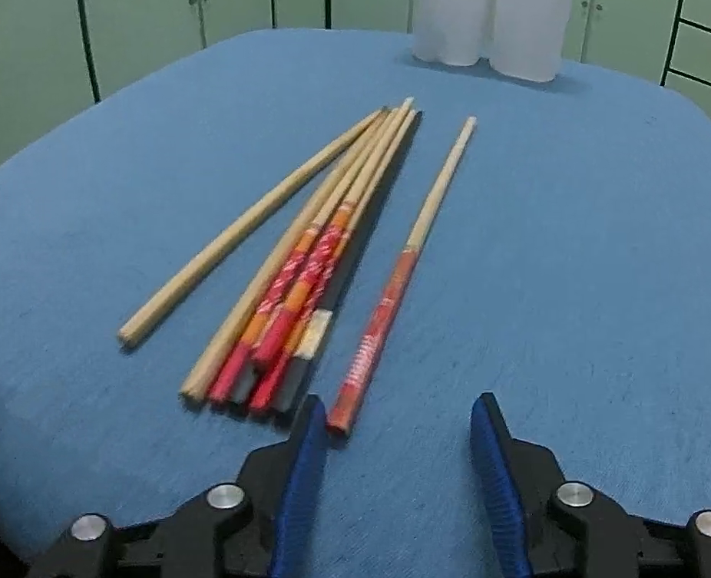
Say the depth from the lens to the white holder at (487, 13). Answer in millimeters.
369 millimeters
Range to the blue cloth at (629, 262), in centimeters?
18.1 centimeters
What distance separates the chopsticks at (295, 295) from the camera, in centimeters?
15.7 centimeters
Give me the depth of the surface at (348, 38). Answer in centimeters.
49.2 centimeters
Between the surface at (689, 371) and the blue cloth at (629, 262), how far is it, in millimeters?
62 millimeters
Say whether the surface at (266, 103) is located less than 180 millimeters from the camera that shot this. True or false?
False
